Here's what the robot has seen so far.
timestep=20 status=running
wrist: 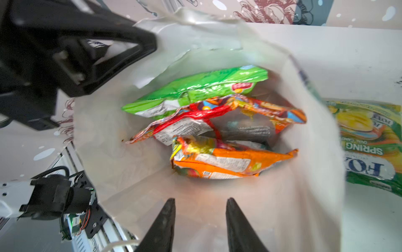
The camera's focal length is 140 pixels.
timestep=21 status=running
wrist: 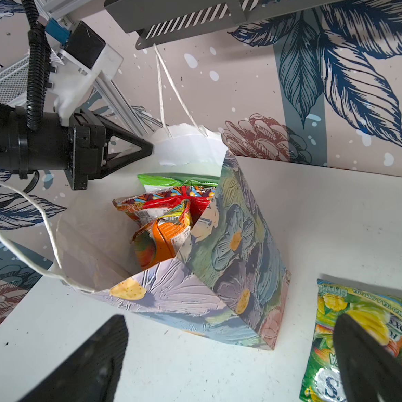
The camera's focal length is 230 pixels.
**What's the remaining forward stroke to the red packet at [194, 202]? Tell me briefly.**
18.8 cm more.

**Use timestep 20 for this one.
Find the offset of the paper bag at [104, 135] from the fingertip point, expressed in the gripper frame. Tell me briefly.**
11.4 cm left, 0.3 cm up and 8.0 cm forward.

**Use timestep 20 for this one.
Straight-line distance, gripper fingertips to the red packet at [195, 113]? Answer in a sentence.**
It measures 9.6 cm.

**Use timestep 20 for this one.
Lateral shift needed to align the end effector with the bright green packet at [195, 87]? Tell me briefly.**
0.6 cm left, approximately.

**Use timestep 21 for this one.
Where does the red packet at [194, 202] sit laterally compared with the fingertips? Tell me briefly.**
4.6 cm left, approximately.

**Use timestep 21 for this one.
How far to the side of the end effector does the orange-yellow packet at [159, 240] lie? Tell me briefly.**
9.5 cm left, roughly.

